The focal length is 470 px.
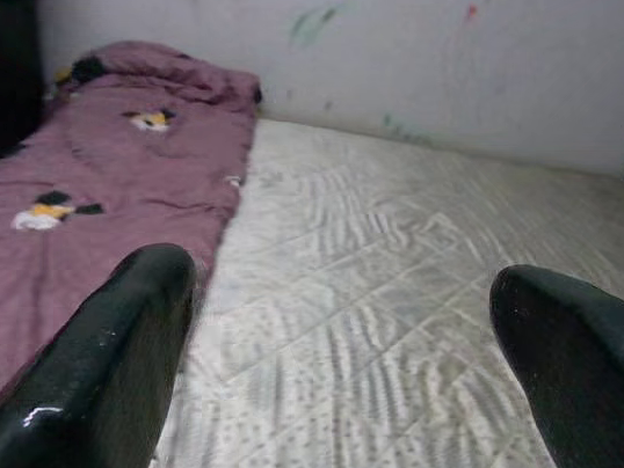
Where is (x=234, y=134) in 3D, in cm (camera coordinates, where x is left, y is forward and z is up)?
(18.7, 115.6, 24.0)

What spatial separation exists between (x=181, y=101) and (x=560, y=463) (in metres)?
1.28

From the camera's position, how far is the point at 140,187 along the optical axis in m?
0.87

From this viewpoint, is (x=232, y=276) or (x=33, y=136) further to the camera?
(x=33, y=136)

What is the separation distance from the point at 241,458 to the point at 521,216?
3.033 ft

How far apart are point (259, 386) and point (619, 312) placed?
1.783 feet

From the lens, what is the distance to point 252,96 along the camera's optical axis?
1270mm

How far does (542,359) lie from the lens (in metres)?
0.08

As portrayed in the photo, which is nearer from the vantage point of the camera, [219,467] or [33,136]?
[219,467]

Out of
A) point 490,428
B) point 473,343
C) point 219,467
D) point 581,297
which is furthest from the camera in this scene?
point 473,343

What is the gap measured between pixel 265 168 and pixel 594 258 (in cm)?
76.3

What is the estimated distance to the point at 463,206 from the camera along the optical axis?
44.40 inches

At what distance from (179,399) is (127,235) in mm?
309

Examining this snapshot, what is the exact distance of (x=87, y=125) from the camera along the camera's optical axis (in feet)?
3.40

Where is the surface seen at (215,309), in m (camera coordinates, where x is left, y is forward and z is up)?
(0.139, 0.676, -0.109)

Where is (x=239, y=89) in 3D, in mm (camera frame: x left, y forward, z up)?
(191, 1256, 379)

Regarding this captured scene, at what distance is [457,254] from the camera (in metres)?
0.93

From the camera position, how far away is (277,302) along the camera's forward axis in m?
0.71

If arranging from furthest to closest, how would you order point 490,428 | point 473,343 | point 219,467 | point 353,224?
point 353,224
point 473,343
point 490,428
point 219,467

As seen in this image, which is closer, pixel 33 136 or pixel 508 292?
pixel 508 292

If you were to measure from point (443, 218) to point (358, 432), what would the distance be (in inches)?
24.76

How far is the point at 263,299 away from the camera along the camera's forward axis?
0.71 meters

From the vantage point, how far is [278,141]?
1.25 metres
